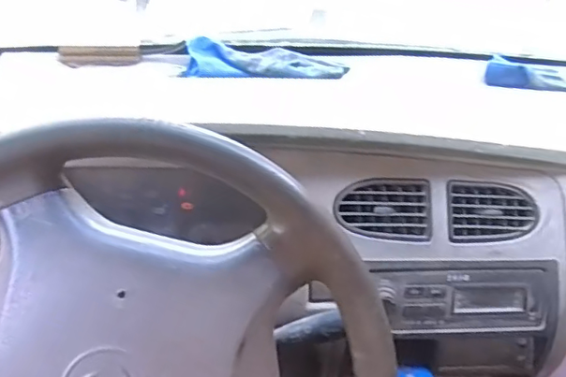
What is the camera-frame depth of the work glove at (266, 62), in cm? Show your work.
Opposite edges: (186, 66), (348, 68)
Actual size across the view ≈ 21.1 cm
Size in the image = √((348 − 186)² + (68 − 66)²) = 162 px
Focal length ≈ 560 px
Depth = focal length × actual size / size in the image = 560 × 21.1 / 162 = 72.9 cm
